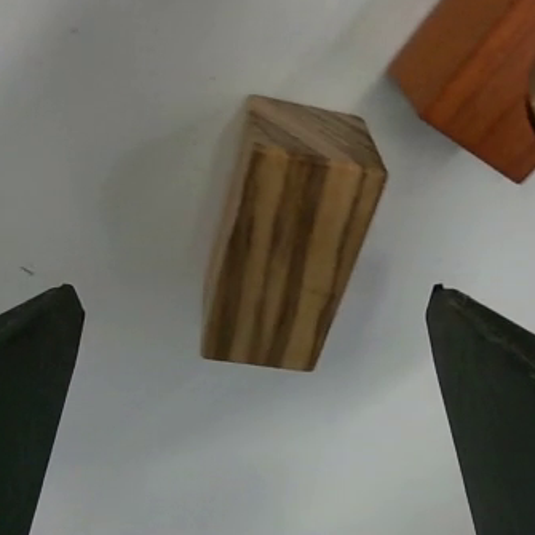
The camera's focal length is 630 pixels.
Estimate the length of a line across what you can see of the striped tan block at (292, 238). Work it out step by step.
Actual size ≈ 6.5 cm
Endpoints: (262, 366), (324, 109)
Apparent size = √((324 - 262)² + (366 - 109)²) = 264 px
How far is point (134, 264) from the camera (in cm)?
17.3
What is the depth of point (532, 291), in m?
0.19
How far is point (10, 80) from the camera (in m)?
0.14
